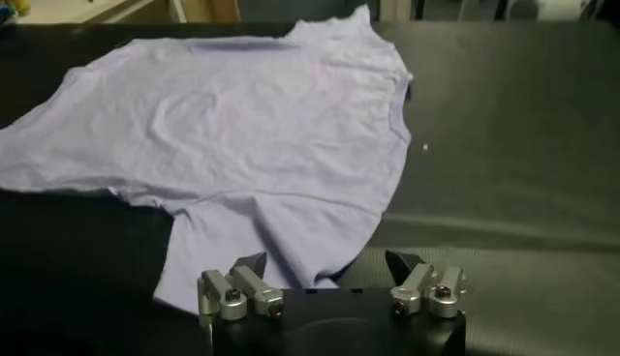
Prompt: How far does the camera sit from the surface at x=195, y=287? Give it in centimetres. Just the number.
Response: 24.7

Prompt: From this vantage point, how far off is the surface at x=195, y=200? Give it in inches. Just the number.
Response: 12.1

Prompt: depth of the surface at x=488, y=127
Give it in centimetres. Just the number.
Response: 35.5

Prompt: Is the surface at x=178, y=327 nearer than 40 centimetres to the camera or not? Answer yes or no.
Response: yes

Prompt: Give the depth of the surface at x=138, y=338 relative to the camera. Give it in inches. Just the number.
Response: 8.9

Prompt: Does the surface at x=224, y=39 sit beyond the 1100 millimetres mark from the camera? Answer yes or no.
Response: no

